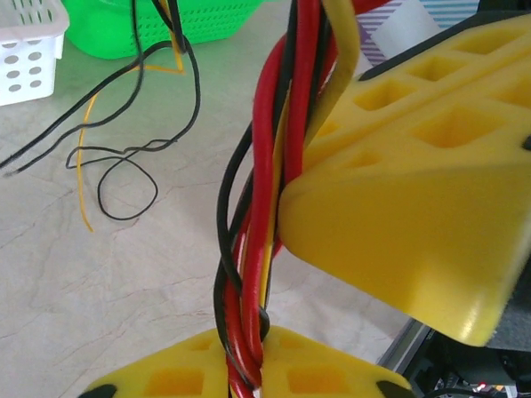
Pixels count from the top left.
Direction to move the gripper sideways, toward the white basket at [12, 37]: left.
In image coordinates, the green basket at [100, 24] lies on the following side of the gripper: left.
